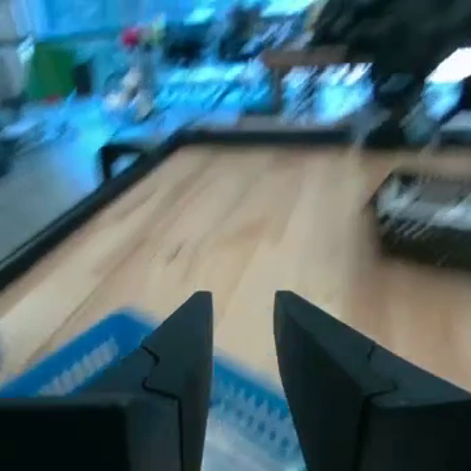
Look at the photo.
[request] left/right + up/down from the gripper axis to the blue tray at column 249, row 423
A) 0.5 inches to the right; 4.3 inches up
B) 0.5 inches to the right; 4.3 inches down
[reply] B
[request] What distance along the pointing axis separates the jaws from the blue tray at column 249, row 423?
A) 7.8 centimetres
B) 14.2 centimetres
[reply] A
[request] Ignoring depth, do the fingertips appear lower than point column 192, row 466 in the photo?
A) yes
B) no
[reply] B
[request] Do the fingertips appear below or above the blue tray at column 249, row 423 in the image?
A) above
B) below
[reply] A
